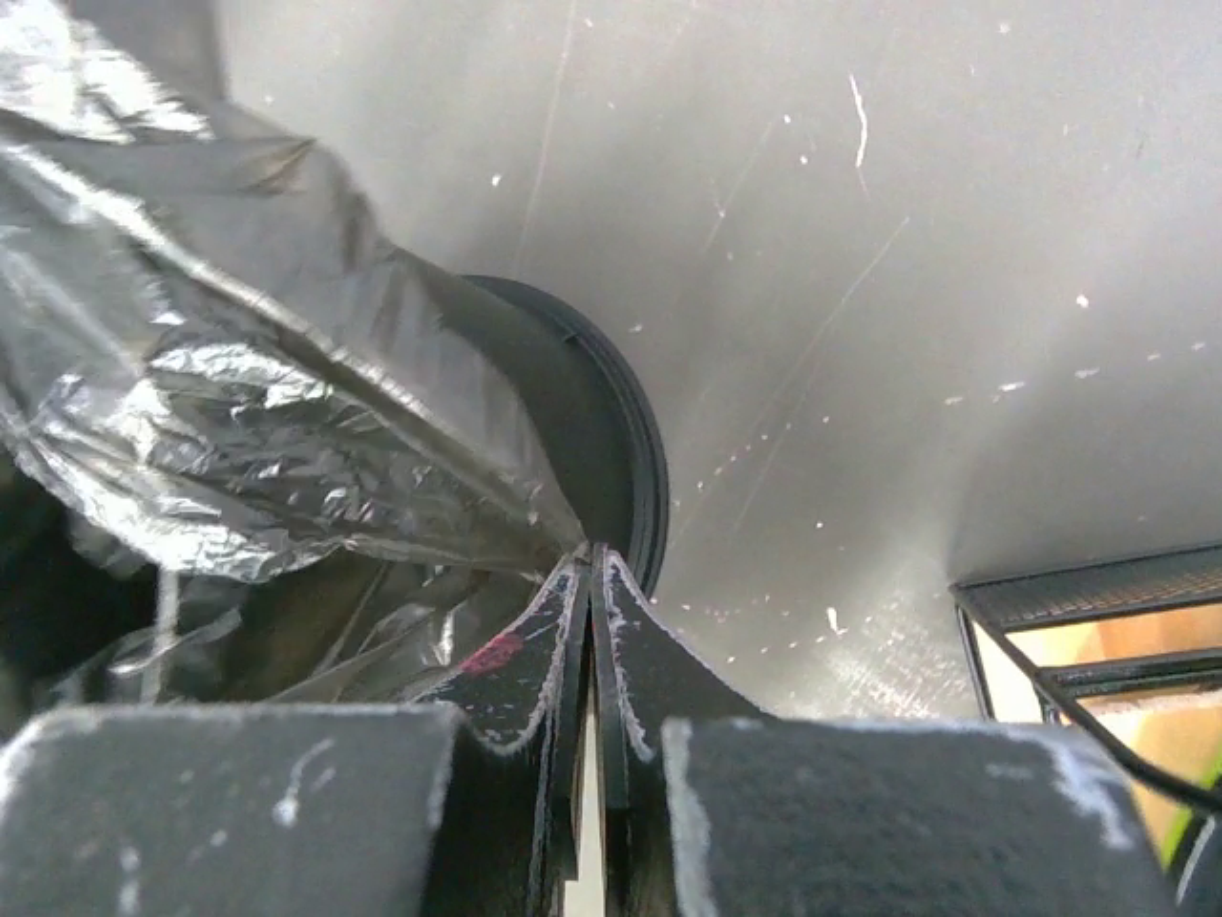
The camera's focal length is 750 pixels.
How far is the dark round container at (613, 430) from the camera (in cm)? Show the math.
Physical span ≈ 15.8 cm
Edges: (494, 278), (665, 538)
Span in pixels = √((665 - 494)² + (538 - 278)²) = 311 px
Depth = focal length × physical span / span in pixels = 750 × 15.8 / 311 = 38.1 cm
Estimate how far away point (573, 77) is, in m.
0.375
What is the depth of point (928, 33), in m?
0.319
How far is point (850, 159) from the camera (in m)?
0.329
